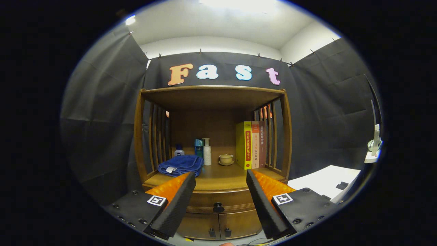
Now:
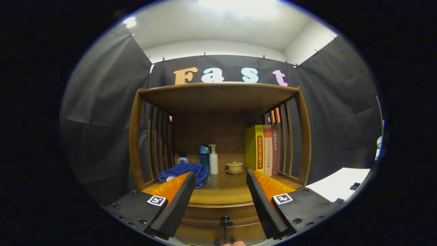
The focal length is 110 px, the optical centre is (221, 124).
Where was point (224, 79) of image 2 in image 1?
[219, 76]
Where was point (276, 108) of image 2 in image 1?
[264, 107]
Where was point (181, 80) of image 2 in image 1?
[176, 76]
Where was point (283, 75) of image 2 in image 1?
[276, 73]
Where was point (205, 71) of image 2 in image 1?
[200, 67]
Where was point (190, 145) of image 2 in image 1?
[185, 138]
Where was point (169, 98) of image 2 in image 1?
[168, 97]
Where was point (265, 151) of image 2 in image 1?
[253, 145]
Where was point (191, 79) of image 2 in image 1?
[186, 75]
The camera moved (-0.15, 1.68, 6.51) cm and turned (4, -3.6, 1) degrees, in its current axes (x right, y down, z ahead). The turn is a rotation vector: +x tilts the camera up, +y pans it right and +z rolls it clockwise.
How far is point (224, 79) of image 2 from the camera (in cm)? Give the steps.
Same point in image 1: (219, 76)
Lens distortion: too large to triangulate
Depth by eye ≈ 101.3 cm
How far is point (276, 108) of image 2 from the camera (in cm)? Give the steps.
Same point in image 1: (264, 107)
Lens distortion: too large to triangulate
Depth by eye ≈ 52.2 cm
